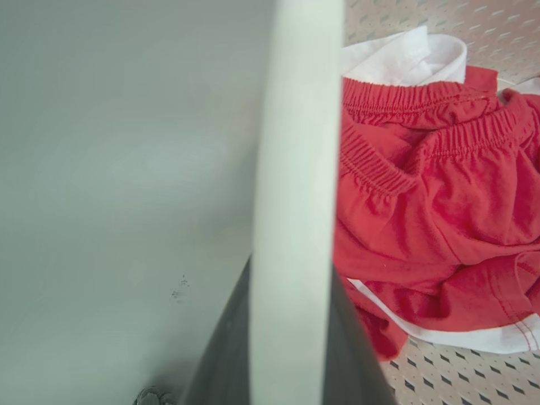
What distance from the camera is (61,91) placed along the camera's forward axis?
0.606 feet

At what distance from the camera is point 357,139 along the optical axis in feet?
0.427

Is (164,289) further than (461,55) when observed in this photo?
Yes

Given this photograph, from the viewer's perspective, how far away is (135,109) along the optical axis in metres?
0.191

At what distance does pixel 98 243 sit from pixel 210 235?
75 millimetres

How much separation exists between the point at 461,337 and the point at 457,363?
17 millimetres

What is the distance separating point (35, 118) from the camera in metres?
0.184

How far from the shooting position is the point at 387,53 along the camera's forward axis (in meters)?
0.151

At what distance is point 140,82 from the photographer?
190mm

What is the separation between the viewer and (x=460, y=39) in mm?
154

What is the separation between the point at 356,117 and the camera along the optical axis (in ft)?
0.517

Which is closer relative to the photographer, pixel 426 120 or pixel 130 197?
pixel 426 120

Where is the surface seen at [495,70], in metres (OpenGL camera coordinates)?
(0.155, 0.091, -0.177)

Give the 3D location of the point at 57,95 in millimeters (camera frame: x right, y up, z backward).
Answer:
(-138, 70, -185)

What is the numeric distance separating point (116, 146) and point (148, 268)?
8.6 centimetres

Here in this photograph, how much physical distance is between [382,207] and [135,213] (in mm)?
161

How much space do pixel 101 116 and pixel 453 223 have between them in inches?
9.20

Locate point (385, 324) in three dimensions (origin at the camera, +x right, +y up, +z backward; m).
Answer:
(0.070, -0.074, -0.158)

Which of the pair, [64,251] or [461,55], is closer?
[461,55]

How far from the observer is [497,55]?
165mm
